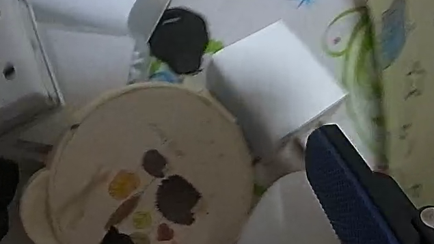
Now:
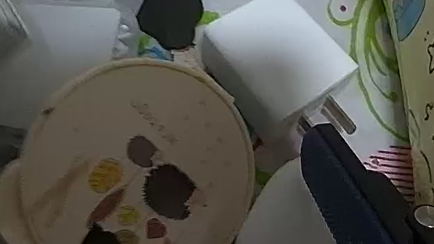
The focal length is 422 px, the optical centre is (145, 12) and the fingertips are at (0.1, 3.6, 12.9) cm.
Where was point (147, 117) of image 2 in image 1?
[160, 134]
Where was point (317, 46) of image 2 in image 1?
[311, 75]
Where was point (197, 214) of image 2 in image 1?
[201, 220]
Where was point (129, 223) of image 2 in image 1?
[142, 227]
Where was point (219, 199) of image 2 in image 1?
[220, 207]
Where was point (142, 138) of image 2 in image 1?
[155, 152]
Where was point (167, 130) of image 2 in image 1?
[177, 145]
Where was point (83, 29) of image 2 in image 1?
[101, 55]
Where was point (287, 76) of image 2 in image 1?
[283, 101]
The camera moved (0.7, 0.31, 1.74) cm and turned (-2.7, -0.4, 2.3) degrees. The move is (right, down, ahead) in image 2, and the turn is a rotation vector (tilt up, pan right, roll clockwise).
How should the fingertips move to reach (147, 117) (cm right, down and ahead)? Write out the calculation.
Match in image 1: (160, 134)
Lens distortion: small
Without the rotation = (160, 134) rotated by (2.7, 0.4, -2.3) degrees = (167, 112)
Disparity in x = 167 - 147 = 20 px
Pixels from centre = 167 - 145 = 22 px
Depth = (focal length * move right - pixels from centre * move ahead) / disparity = (422 * 0.7 - 22 * 1.74) / 20 = (295.4 - 38.28) / 20 = 257.12 / 20 = 12.9 cm
Right of the camera = (x - centre x) * depth / focal length = (147 - 145) * 12.9 / 422 = 0.1 cm
Down from the camera = (y - centre y) * depth / focal length = (117 - 12) * 12.9 / 422 = 3.2 cm
Offset = (right, down, depth) - fingertips = (0.1, 3.2, 12.9) - (0.1, 3.6, 12.9) = (0.0, -0.4, 0.0) cm
Is that point where the fingertips would close? yes
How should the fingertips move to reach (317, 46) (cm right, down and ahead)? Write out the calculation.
Match in image 1: (311, 75)
Lens distortion: too large to triangulate
Depth by eye ≈ 13.9 cm
Right of the camera ≈ 6.0 cm
Down from the camera ≈ 1.2 cm
Offset = (right, down, depth) - fingertips = (6.0, 1.2, 13.9) - (0.1, 3.6, 12.9) = (5.9, -2.4, 1.0) cm
Is that point where the fingertips would close? no
